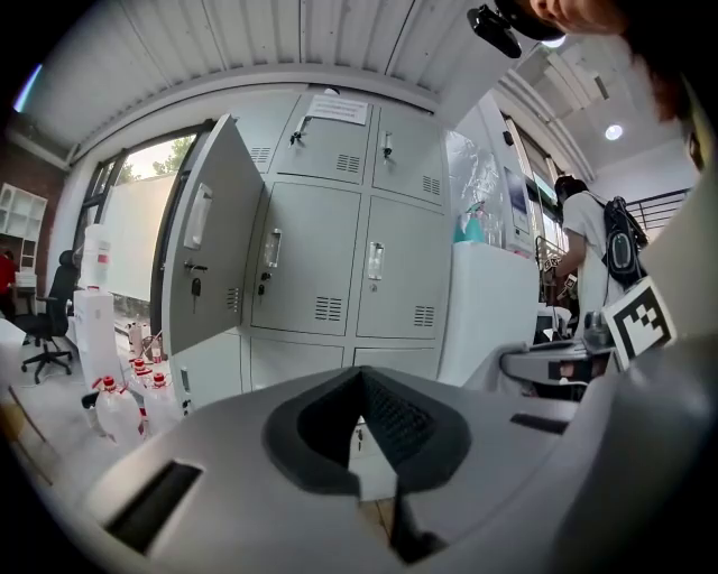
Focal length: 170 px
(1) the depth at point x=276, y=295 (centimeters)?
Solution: 42 cm
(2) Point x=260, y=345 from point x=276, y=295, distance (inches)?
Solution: 6 in
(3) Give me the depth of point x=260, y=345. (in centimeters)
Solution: 40 cm
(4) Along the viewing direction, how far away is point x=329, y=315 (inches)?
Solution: 18 in
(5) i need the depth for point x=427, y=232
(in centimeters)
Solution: 51 cm
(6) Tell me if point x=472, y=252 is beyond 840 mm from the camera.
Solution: No
